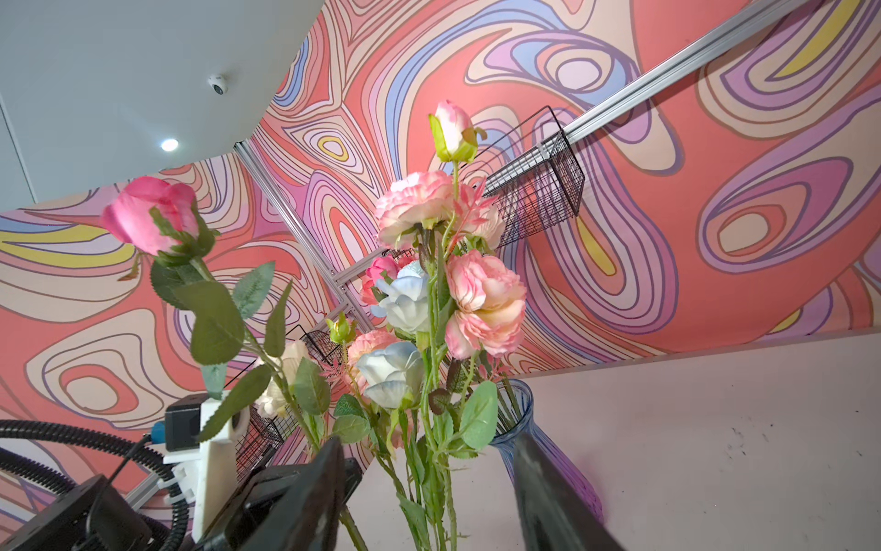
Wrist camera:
[request] Determine the left-right offset of the bright pink rose at pixel (153, 214) from the fingertips. Use centimeters. No need to be exact. Tell me briefly.
[reply] Approximately 17 centimeters left.
[request] Using the camera on my hand, how far up or down is the bright pink rose at pixel (153, 214) from where I point? Use centimeters. No need to be exact. Tell me briefly.
[reply] 3 centimeters up relative to the gripper axis.
[request] How far should the end effector advance along its axis to be level with the bright pink rose at pixel (153, 214)? Use centimeters. No need to be exact. Tell me briefly.
[reply] 14 centimeters along the approach axis.
